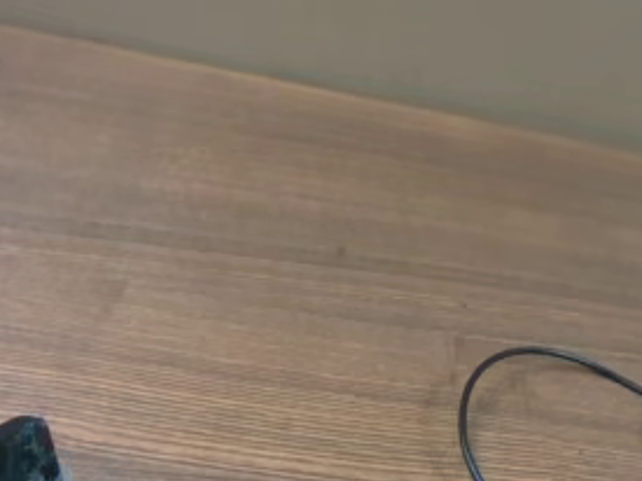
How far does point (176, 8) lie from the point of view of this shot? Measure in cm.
60.6 cm
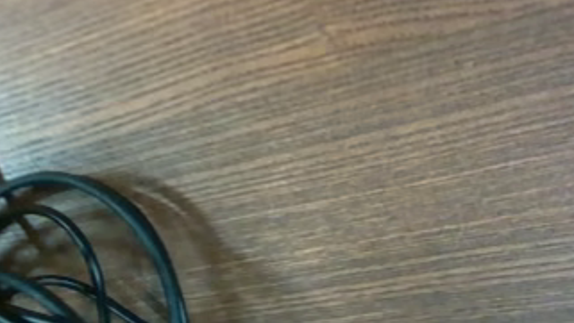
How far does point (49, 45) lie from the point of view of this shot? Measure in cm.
20.4 cm
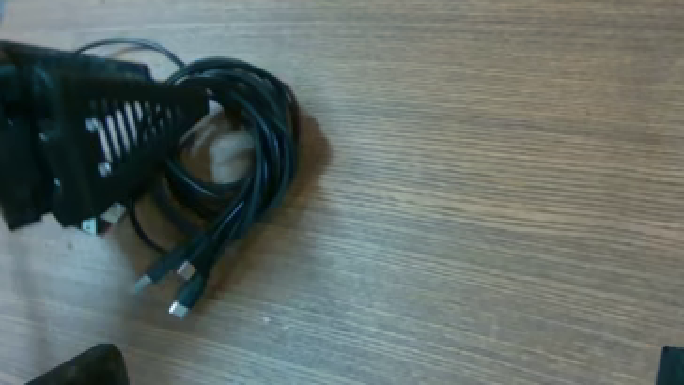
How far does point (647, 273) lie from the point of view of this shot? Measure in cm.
25.3 cm
